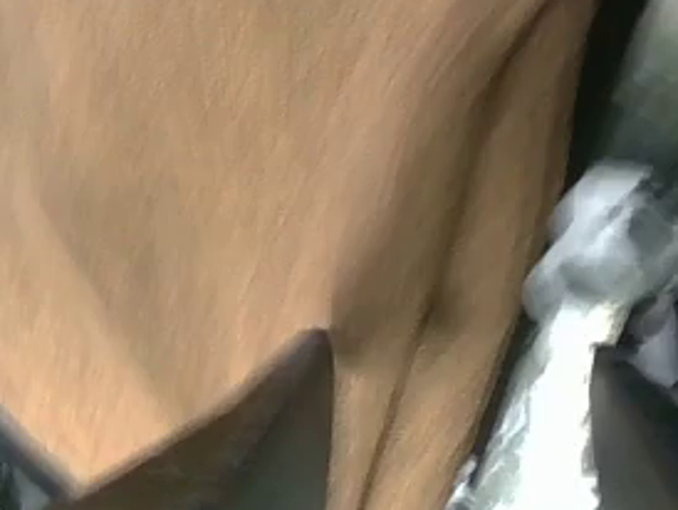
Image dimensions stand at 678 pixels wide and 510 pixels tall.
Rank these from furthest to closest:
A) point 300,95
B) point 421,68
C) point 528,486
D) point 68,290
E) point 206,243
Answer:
point 68,290, point 206,243, point 528,486, point 300,95, point 421,68

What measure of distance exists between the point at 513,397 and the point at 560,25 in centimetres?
7.3

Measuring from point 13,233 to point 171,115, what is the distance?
0.105 meters

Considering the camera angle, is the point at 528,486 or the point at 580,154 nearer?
the point at 580,154

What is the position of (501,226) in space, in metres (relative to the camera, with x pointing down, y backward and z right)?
(-0.004, -0.139, 0.024)

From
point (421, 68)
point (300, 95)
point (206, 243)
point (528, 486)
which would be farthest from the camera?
point (206, 243)

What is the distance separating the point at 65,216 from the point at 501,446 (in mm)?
121

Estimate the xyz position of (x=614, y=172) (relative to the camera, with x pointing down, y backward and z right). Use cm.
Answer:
(-1.1, -12.9, 3.8)

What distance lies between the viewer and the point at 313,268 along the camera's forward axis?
0.170 metres

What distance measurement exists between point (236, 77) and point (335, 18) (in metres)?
0.029

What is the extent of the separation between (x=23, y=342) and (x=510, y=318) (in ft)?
0.637

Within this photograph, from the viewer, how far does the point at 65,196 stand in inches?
9.16

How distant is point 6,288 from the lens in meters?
0.292

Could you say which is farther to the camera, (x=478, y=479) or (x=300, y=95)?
(x=478, y=479)

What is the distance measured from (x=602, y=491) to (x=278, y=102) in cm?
7.8

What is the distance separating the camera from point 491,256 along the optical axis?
0.469ft

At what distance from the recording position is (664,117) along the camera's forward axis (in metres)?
0.120

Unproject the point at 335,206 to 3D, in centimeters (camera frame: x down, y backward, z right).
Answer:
(-0.8, -15.7, 0.0)

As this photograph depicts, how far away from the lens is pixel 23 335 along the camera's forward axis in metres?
0.301

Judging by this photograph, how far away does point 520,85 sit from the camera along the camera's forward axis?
0.122 m

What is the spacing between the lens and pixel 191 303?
0.212 metres

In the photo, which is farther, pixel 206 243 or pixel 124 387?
pixel 124 387

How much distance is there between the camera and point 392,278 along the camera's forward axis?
15.4cm
